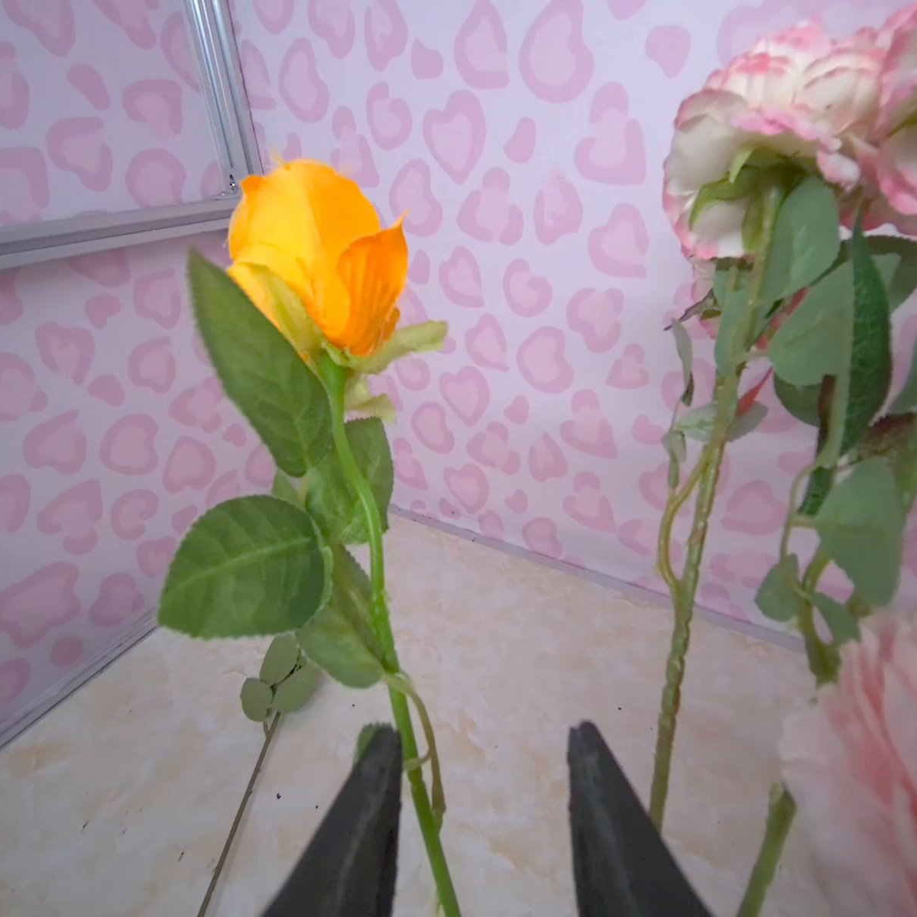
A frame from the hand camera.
What is the Euclidean distance from the gripper fingertips to the pink rose @ (794, 97)? In centimetres, please. Just the number. 19.1
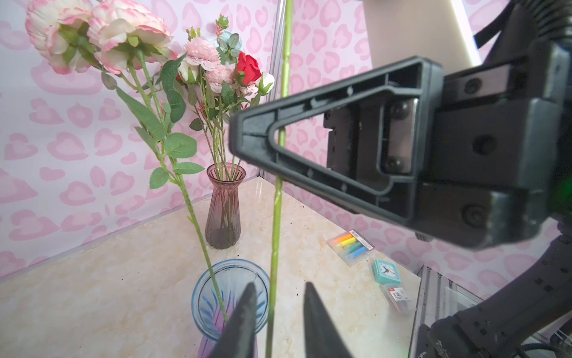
What is the Euclidean distance from the gripper fingertips to the bouquet @ (112, 36)? In centimetres, please. Just the number. 25.1
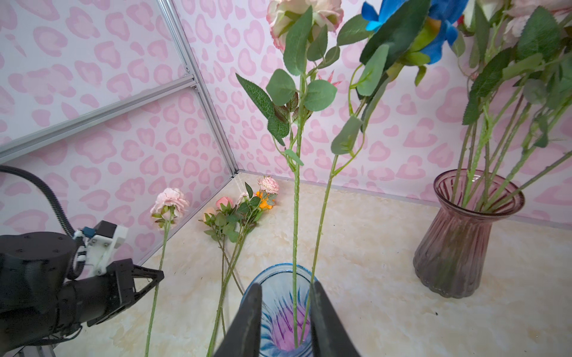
What is the Euclidean distance from the gripper fingertips to the vase @ (451, 249)? In centimetres, please. Just the number. 36.6
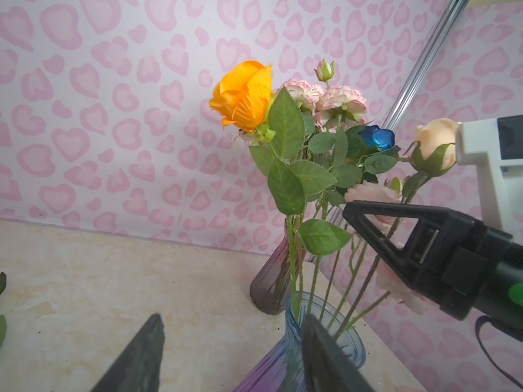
What is the Euclidean distance from the gripper fingertips to the vase @ (273, 387)? In centimetres, please. Just the number. 29.1
